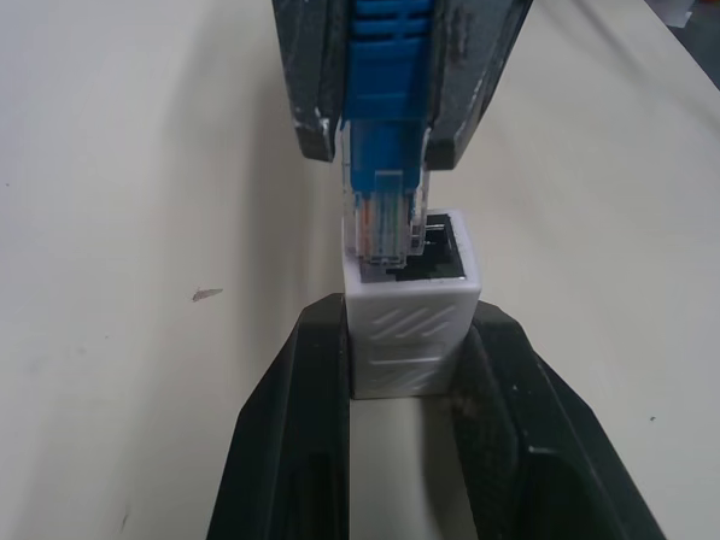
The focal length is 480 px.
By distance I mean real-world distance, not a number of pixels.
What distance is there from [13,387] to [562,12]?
0.758 feet

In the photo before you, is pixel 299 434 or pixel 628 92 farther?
pixel 628 92

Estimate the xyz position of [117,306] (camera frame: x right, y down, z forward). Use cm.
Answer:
(-5.5, 0.8, 10.6)

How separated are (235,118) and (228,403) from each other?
9.7cm

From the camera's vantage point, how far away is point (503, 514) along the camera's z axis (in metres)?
0.064

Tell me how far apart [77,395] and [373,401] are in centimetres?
5.9

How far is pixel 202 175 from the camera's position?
0.442 ft

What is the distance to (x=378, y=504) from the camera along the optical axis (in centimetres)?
8.1

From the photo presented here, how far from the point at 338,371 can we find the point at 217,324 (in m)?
0.046

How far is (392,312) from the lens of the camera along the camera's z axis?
0.241 ft

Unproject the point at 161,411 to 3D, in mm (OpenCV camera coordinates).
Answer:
(-39, 28, 92)

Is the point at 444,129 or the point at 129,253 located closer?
the point at 444,129

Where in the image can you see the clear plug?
(381,222)

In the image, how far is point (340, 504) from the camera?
0.062 meters

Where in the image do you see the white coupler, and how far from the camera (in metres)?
(411, 318), 0.074 metres

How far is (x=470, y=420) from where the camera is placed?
0.076m

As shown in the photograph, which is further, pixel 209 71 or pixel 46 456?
pixel 209 71

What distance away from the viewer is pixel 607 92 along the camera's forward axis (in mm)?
166

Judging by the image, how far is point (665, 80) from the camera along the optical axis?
0.567 ft
